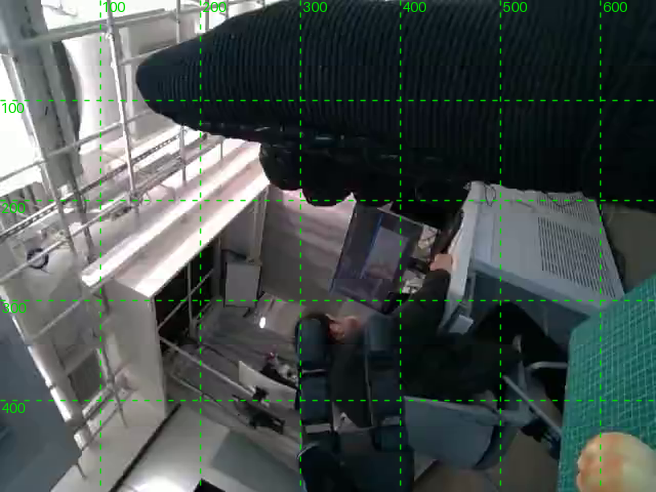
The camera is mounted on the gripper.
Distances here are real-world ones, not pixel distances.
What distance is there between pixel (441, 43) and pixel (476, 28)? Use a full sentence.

The distance separating pixel (441, 43) and pixel (476, 28) is roughly 0.5 centimeters.

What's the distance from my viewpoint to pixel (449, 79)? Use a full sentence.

The distance from the camera to pixel (449, 79) is 6.3 centimeters.

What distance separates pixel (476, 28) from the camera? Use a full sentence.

Pixel (476, 28) has a depth from the camera of 6.1 centimeters.

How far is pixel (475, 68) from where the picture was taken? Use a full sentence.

The distance from the camera to pixel (475, 68) comes out to 6.1 centimeters.

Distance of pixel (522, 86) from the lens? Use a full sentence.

By my estimate, pixel (522, 86) is 5.9 centimeters from the camera.

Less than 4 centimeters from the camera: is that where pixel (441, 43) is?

no

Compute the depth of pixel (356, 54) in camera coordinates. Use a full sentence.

The range from the camera to pixel (356, 54) is 6.7 centimeters.

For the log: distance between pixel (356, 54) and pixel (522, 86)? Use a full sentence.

The distance from pixel (356, 54) to pixel (522, 86) is 2.6 centimeters.

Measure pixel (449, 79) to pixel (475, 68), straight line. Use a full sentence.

The segment joining pixel (449, 79) and pixel (475, 68) has a length of 0.4 centimeters.

